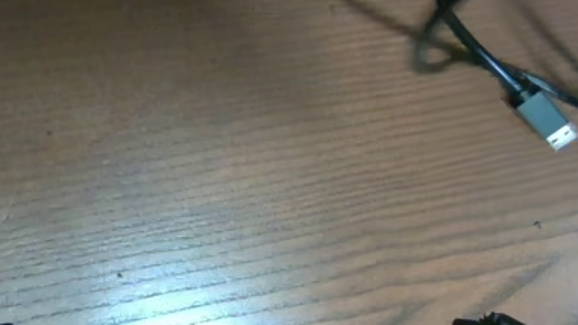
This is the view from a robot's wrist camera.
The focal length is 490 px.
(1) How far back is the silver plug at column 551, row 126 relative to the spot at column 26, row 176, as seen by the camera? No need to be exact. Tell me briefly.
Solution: Roughly 9 cm.
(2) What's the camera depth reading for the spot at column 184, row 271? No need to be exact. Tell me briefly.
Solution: The spot at column 184, row 271 sits about 20 cm away.
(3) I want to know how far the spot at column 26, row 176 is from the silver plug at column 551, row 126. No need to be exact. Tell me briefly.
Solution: Around 25 cm, point to point.
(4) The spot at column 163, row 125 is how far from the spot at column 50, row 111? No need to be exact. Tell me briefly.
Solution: Straight line: 4 cm.
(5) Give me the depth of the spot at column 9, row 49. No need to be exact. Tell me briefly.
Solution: 17 cm.
